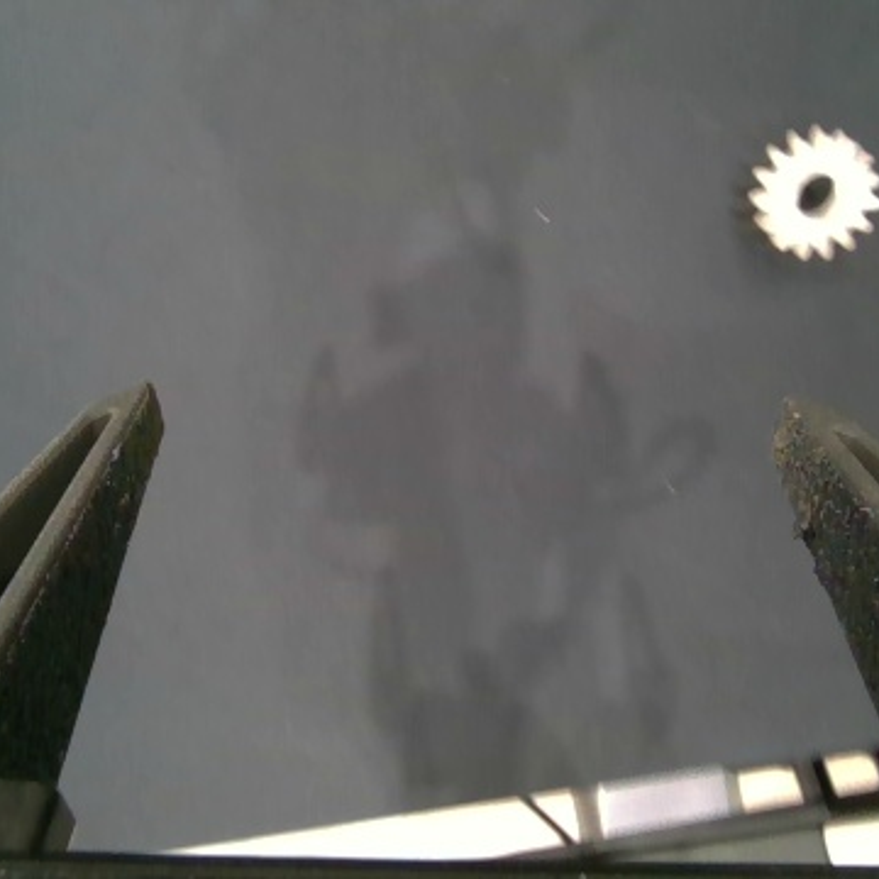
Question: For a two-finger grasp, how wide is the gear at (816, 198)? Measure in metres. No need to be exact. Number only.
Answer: 0.04

